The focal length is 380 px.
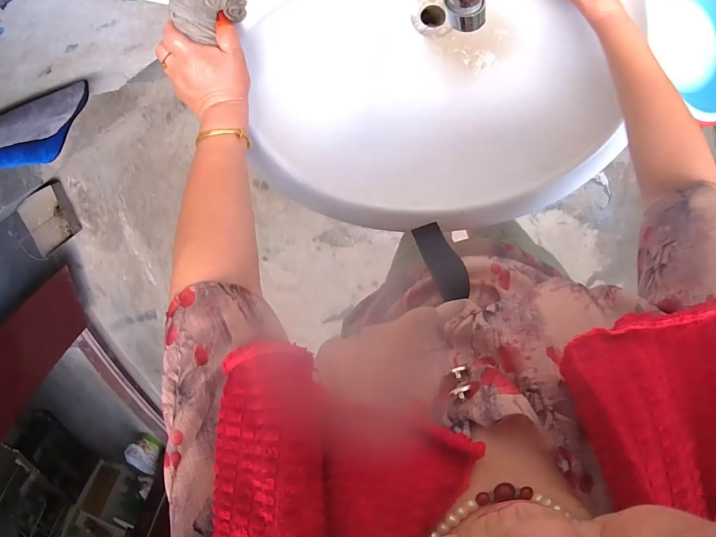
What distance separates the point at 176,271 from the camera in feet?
0.92

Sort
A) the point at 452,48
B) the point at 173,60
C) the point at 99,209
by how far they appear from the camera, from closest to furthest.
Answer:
the point at 173,60, the point at 452,48, the point at 99,209

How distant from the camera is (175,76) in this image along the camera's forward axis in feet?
1.08

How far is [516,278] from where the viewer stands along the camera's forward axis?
1.102 feet

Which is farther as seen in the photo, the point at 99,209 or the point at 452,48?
the point at 99,209

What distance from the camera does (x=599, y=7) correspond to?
0.25 meters

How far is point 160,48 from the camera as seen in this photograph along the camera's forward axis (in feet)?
1.04

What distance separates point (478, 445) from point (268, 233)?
1248 mm

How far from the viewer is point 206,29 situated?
30.8 cm

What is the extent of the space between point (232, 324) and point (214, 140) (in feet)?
0.59

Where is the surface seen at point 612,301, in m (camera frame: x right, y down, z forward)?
(0.206, 0.030, 0.256)

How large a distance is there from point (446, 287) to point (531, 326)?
100 mm

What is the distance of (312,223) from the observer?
1.32 m

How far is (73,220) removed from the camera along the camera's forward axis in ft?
4.57

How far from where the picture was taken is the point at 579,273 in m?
1.31

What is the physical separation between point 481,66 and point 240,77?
0.31 m

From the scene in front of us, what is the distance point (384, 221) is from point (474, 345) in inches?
8.57

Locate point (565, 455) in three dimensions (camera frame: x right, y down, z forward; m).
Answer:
(0.109, 0.105, 0.164)

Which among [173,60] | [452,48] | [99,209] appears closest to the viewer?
[173,60]

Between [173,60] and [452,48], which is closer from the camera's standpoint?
[173,60]

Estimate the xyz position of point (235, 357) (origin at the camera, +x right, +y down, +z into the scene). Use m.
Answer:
(-0.070, 0.051, 0.204)

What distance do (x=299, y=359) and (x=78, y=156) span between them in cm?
164.5
